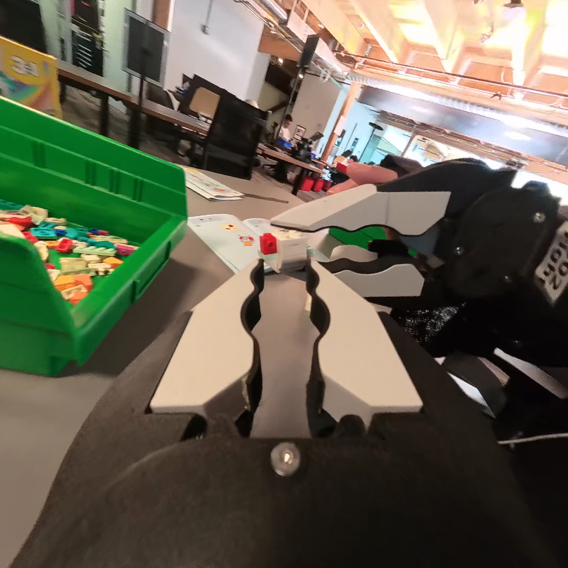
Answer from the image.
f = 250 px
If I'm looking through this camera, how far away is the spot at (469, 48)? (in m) 4.60
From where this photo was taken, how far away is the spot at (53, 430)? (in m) 0.14
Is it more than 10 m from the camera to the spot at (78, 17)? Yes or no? no
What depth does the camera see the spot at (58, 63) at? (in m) 1.81
